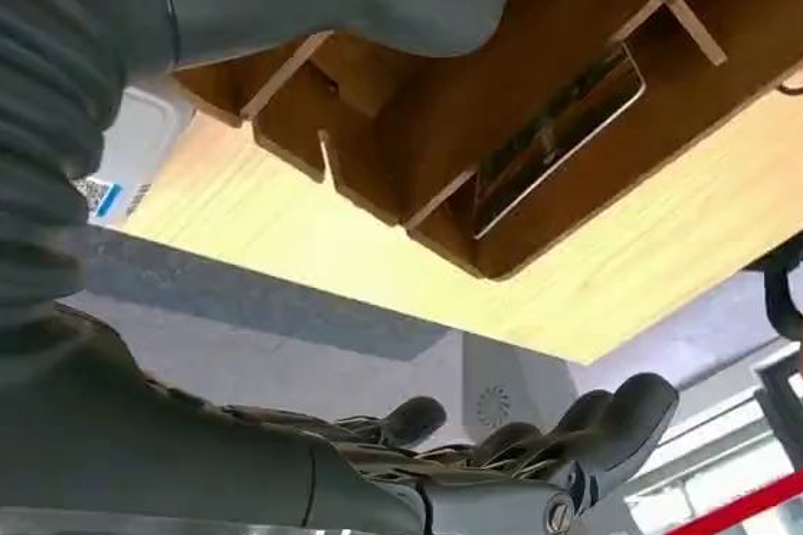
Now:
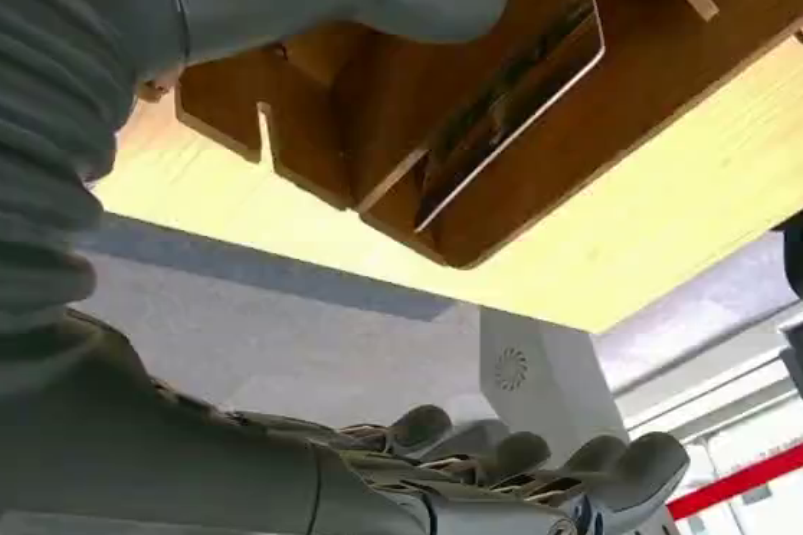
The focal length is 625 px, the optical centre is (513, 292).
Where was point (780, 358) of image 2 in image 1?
[754, 399]
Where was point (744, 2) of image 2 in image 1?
[745, 52]
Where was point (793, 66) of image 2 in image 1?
[772, 112]
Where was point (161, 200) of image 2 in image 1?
[187, 226]
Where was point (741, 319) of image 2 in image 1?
[716, 360]
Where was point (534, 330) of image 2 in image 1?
[517, 365]
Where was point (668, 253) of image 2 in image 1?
[655, 286]
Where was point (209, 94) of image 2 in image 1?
[278, 123]
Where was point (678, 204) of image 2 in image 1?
[665, 239]
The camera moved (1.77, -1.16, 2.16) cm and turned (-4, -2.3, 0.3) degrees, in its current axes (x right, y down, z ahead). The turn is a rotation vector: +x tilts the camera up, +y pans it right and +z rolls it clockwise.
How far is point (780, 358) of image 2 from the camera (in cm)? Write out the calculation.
Same point in image 1: (754, 399)
Lens distortion: small
Corrected for the turn = (754, 399) rotated by (4, 2.3, -0.3) degrees = (781, 355)
Parallax in y = 355 - 358 = -3 px, too small to triangulate
Depth by eye ≈ 306.4 cm
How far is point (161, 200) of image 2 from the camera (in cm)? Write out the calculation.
Same point in image 1: (187, 226)
Lens distortion: small
Corrected for the turn = (187, 226) rotated by (4, 2.3, -0.3) degrees = (215, 185)
Parallax in x = 215 - 161 = 54 px
Pixels from centre = 215 - 513 = -298 px
Depth = (focal length · move right - pixels from centre · move ahead) / parallax = (625 · 1.77 - (-298) · 2.16) / 54 = (1106.25 - (-643.68)) / 54 = 1749.93 / 54 = 32.4 cm
